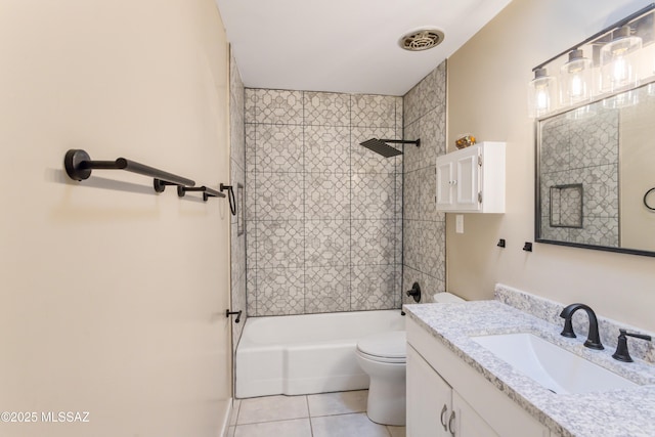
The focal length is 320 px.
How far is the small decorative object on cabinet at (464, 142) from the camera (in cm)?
194.9
